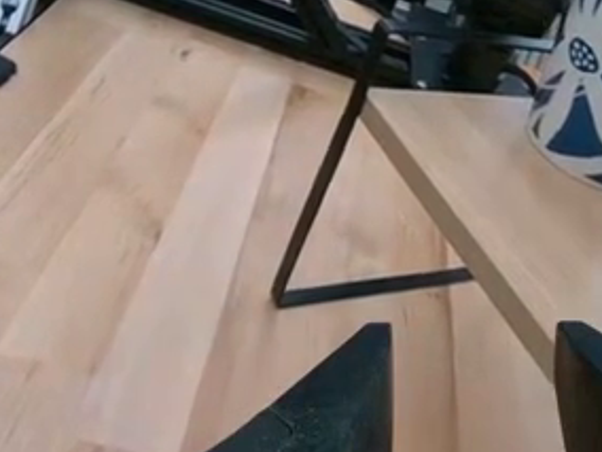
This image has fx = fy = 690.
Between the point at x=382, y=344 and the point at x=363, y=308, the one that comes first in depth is the point at x=382, y=344.
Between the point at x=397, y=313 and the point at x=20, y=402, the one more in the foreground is the point at x=20, y=402.
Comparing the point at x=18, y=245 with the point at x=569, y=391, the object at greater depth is the point at x=18, y=245.
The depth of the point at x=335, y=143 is 13.1 inches.
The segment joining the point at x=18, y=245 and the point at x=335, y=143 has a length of 7.0 inches.
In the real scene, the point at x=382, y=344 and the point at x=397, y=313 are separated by 13.2 inches, point to point.
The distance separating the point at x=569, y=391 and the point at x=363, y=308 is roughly 12.8 inches.
